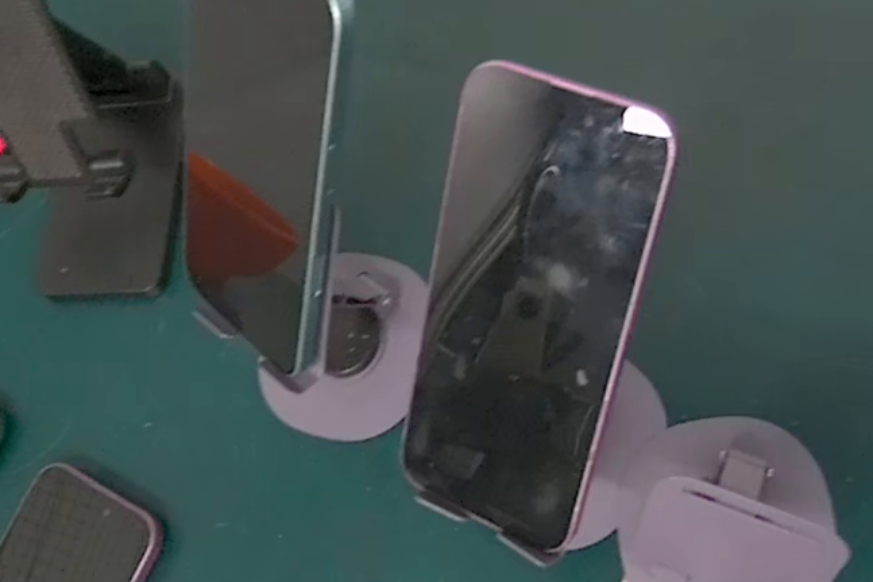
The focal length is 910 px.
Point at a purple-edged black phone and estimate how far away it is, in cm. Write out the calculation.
Location: (534, 301)
Endpoints: (485, 524), (576, 85)
Apparent size = sqrt((576 - 485)^2 + (524 - 85)^2) = 448 px
Physical size ≈ 14.5 cm
Depth = focal length * physical size / apparent size = 910 * 14.5 / 448 = 29.5 cm
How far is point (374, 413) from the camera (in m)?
0.405
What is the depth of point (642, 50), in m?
0.433
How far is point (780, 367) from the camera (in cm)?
37.6
